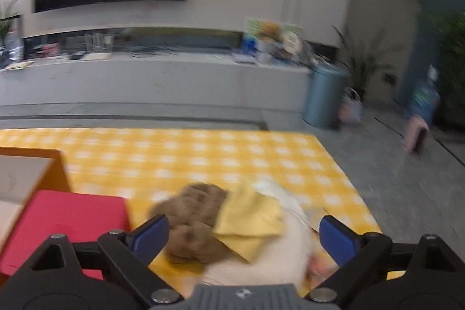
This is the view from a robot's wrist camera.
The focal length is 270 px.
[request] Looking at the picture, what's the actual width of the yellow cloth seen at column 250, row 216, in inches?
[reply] From the image, the width of the yellow cloth seen at column 250, row 216 is estimated at 2.9 inches.
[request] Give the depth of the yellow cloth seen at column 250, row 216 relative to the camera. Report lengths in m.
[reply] The yellow cloth seen at column 250, row 216 has a depth from the camera of 0.336 meters.
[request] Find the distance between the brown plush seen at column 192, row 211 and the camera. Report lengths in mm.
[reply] The brown plush seen at column 192, row 211 sits 344 millimeters from the camera.
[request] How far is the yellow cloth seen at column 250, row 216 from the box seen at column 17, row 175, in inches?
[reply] The real-world distance between the yellow cloth seen at column 250, row 216 and the box seen at column 17, row 175 is approximately 14.9 inches.
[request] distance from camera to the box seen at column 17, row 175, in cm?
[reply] The camera sees the box seen at column 17, row 175 at a depth of 31.7 centimeters.
